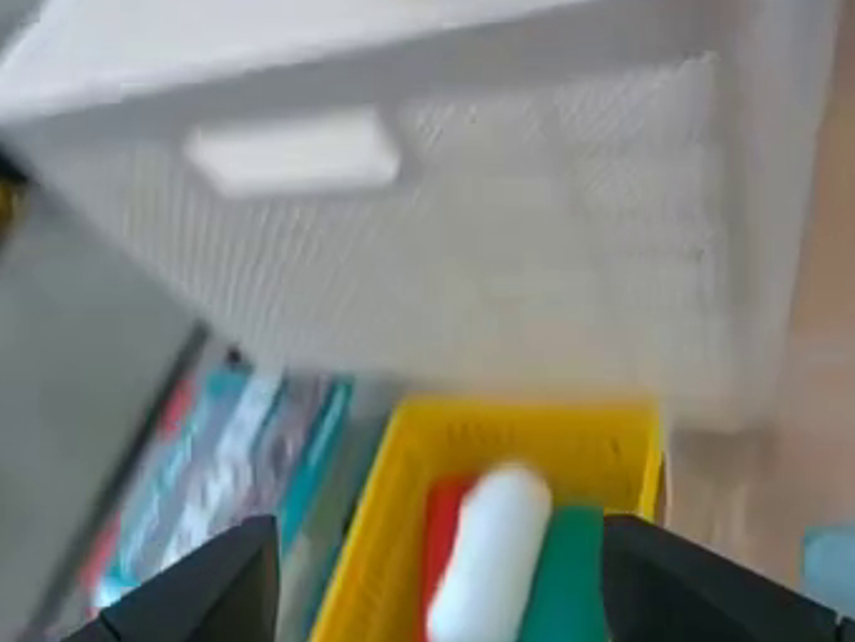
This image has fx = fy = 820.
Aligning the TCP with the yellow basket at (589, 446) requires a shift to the right.
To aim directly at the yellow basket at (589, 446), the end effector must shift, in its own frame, down.
